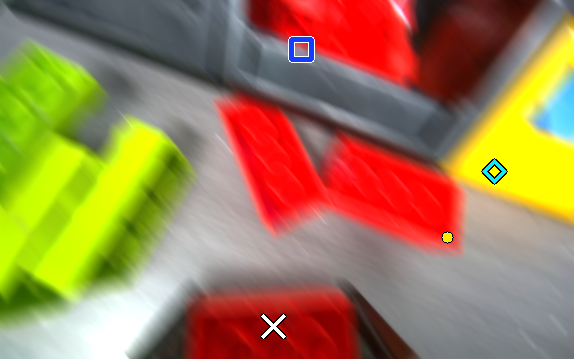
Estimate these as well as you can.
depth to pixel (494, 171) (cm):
9.4
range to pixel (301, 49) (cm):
9.1
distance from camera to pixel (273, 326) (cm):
8.0
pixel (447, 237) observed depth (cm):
9.7
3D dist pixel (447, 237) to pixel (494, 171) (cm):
3.5
